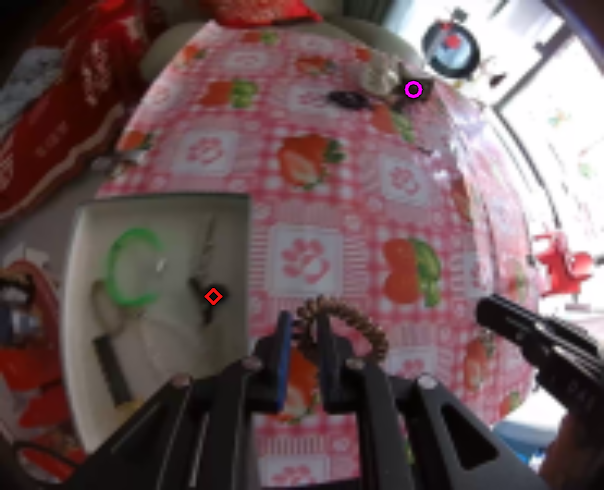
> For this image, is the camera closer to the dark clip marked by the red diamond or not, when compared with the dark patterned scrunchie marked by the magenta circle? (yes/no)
yes
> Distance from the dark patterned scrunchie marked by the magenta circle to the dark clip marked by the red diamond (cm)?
46.5
